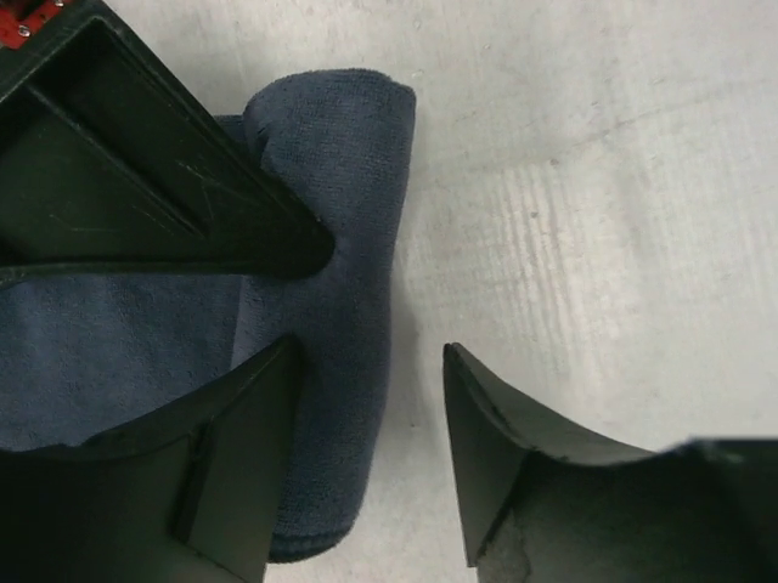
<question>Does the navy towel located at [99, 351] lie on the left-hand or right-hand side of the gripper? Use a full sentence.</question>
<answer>To line up with the navy towel located at [99, 351], the gripper must shift left.</answer>
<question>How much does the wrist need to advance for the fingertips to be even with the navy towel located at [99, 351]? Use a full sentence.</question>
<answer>Moving straight along its axis, the tool tip reaches the level of the navy towel located at [99, 351] after 0.018 m.</answer>
